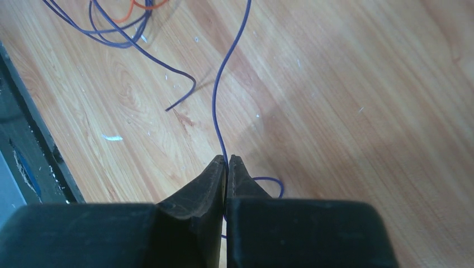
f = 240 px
measured fingertip distance to the small white scrap located at (115,138) (inches) = 5.6
